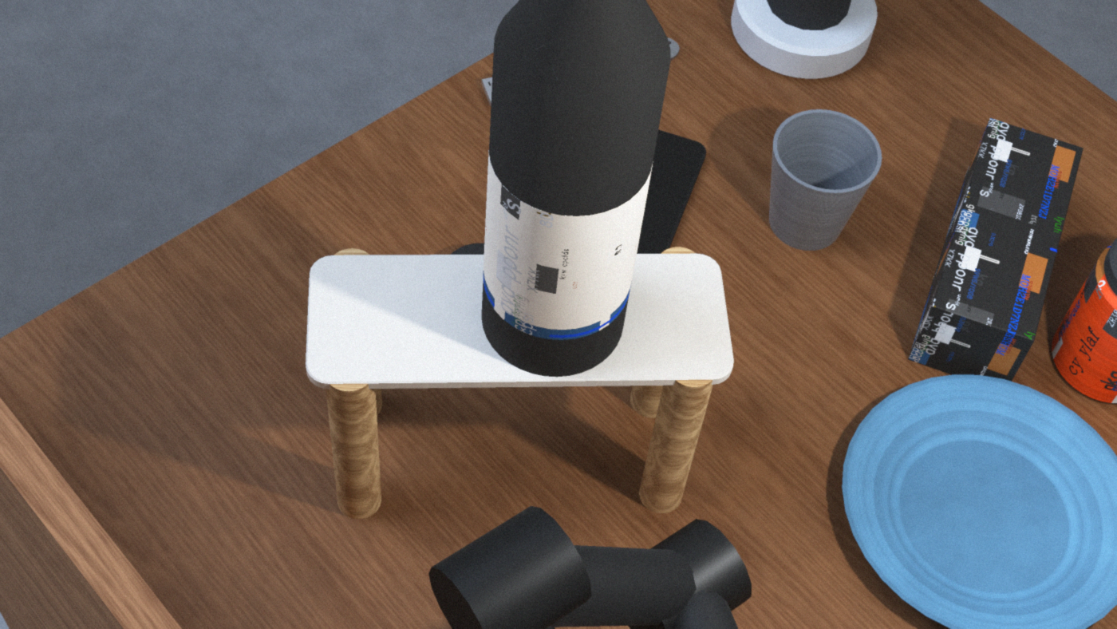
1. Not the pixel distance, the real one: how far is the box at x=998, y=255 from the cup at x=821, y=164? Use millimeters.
They're about 160 mm apart.
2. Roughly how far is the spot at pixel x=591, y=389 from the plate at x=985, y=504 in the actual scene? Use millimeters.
That's roughly 288 mm.
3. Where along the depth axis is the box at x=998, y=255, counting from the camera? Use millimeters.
The camera is 1140 mm from the box at x=998, y=255.
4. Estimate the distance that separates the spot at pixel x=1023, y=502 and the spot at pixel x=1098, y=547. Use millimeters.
58 mm
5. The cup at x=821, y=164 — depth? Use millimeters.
That's 1224 mm.
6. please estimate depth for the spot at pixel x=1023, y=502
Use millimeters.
Somewhere near 1100 mm.
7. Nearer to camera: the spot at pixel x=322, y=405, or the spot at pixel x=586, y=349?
The spot at pixel x=586, y=349 is closest.
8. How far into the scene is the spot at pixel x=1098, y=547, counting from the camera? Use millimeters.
About 1075 mm from the camera.
